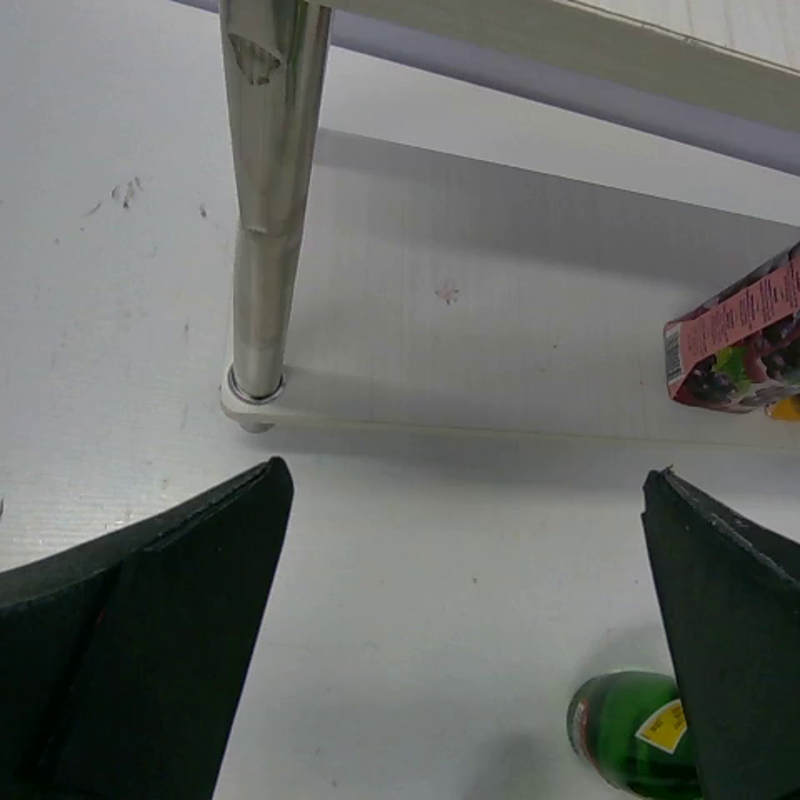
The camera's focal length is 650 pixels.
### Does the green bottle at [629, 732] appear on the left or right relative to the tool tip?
right

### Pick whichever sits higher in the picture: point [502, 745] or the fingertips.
the fingertips

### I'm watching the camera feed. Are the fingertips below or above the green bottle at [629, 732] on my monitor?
above

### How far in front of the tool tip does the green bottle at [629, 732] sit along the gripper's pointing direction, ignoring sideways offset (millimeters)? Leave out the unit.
6

